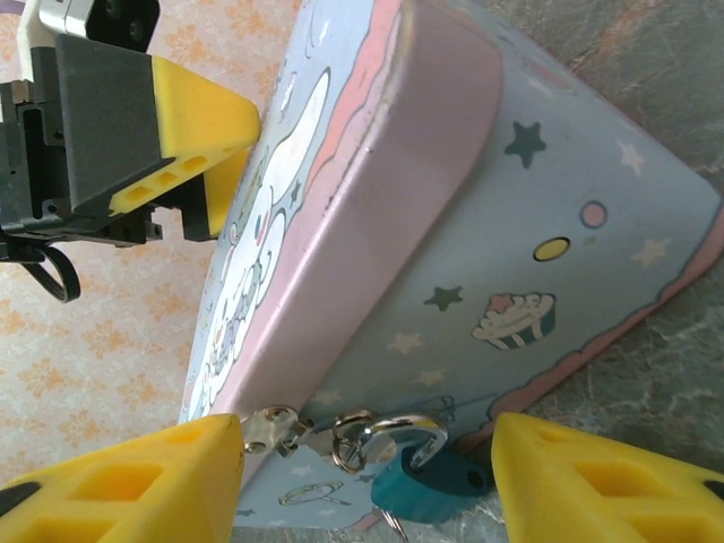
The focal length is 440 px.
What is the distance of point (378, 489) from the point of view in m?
0.122

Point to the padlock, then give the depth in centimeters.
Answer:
(437,483), 11.3 centimeters

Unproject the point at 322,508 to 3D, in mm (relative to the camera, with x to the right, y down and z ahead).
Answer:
(-14, 79, 144)

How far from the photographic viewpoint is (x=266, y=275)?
0.298ft

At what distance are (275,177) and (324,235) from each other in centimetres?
5.2

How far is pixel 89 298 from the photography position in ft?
2.010

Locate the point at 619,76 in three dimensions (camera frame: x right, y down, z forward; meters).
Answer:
(0.066, -0.050, 0.115)

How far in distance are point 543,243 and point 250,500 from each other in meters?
0.111

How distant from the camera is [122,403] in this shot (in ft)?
2.137

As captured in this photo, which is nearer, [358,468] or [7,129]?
[358,468]

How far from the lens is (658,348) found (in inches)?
3.49

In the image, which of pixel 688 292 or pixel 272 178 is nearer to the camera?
pixel 688 292

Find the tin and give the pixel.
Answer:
(453, 226)

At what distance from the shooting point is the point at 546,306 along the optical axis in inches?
3.30

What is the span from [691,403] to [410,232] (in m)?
0.063

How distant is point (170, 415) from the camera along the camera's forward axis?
2.235ft

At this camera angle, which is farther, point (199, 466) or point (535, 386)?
point (535, 386)

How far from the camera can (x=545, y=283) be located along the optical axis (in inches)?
3.12

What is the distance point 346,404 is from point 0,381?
70.0 cm
